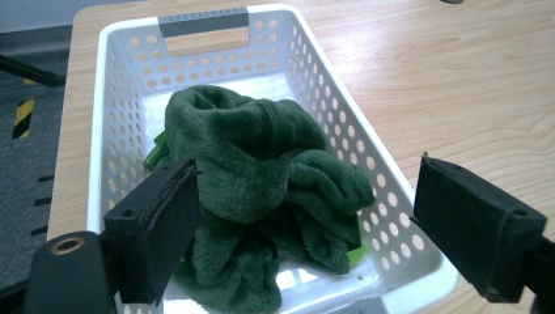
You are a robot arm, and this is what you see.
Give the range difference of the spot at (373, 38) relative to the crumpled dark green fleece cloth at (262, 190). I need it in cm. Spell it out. twenty-three centimetres
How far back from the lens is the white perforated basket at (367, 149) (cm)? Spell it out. nineteen centimetres
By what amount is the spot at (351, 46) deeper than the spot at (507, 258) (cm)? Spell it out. thirty centimetres
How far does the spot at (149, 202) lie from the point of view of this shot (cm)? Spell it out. seven centimetres
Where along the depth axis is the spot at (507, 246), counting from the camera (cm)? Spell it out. six centimetres
